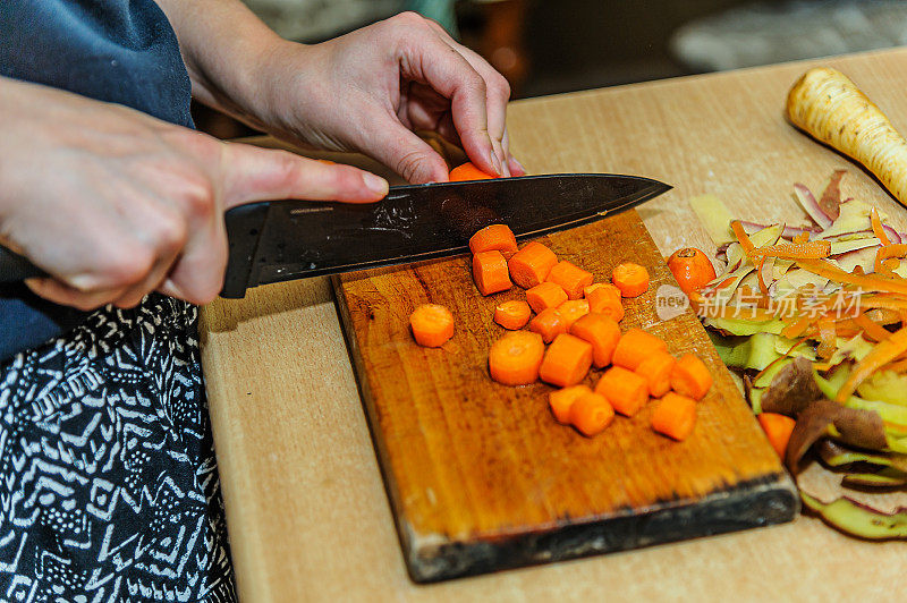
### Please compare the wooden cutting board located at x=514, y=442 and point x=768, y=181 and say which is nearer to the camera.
wooden cutting board located at x=514, y=442

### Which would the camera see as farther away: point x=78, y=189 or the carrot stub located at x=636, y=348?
carrot stub located at x=636, y=348

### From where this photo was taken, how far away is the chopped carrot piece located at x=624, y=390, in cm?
53.1

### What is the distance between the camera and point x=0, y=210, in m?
0.460

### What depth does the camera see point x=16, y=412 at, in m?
0.537

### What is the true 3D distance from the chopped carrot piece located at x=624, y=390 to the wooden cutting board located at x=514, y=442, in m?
0.052

